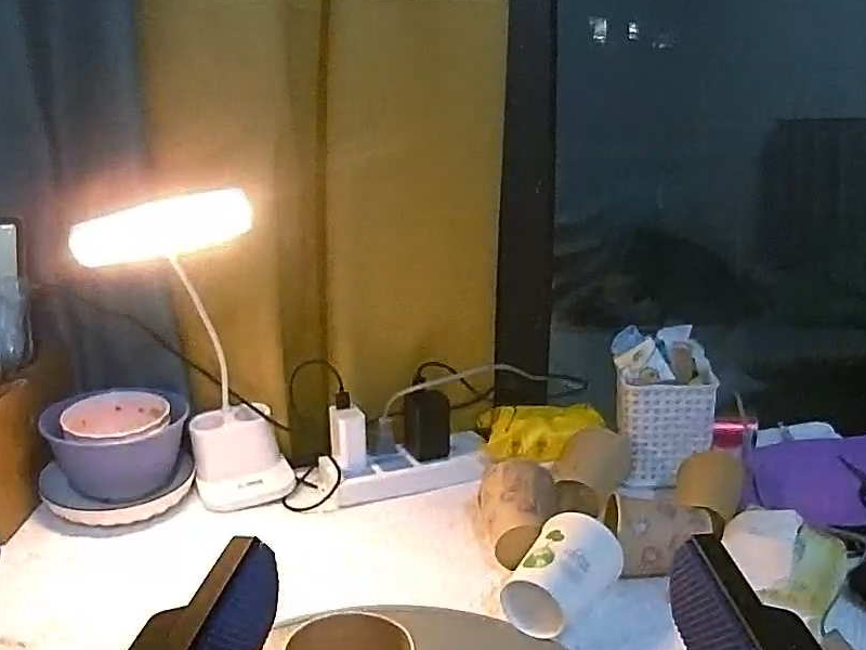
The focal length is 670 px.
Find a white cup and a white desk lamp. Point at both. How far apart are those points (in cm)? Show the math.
White cup: at (569, 562), depth ≈ 45.7 cm
White desk lamp: at (239, 465), depth ≈ 66.7 cm
Gap across the image ≈ 31.7 cm
Depth gap = 66.7 - 45.7 = 21.0 cm
Total distance = √(gap across the image² + depth gap²) = √(31.7² + 21.0²) = 38.0 cm
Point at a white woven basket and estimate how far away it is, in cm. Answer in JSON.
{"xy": [666, 420], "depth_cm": 65.9}
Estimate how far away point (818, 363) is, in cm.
97.1
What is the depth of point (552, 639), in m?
0.453
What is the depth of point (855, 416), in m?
1.032
